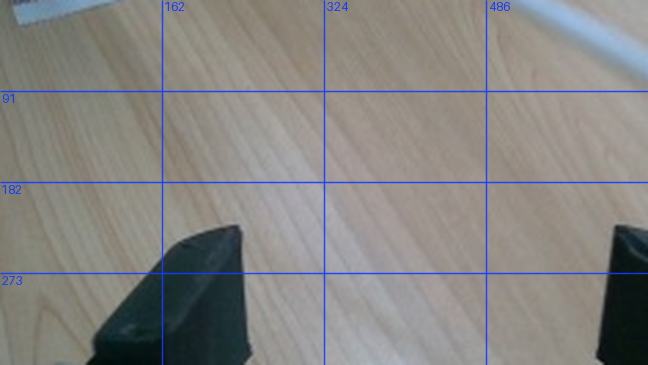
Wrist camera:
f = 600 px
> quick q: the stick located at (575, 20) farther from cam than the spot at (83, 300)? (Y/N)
Y
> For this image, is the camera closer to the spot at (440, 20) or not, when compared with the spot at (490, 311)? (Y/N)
N
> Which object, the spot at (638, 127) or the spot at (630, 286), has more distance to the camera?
The farther one is the spot at (638, 127).
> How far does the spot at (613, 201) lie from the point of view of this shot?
About 24.5 centimetres from the camera.
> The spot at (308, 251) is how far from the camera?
It's 22.8 centimetres away.
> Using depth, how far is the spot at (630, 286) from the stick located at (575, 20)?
I'd say 25.5 centimetres.
